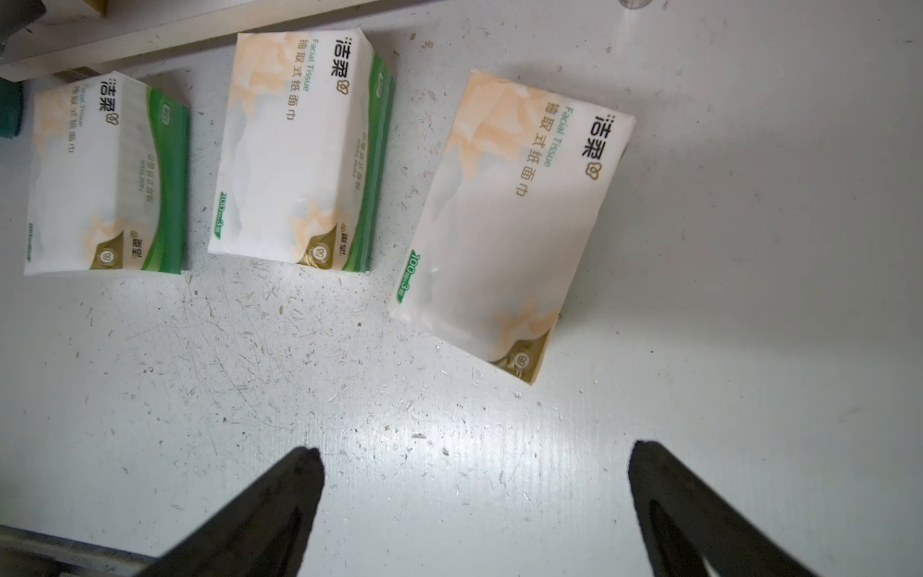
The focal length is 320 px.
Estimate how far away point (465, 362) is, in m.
0.226
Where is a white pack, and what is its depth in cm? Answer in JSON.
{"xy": [533, 147], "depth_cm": 16.6}
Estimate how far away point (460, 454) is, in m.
0.223
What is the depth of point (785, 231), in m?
0.191
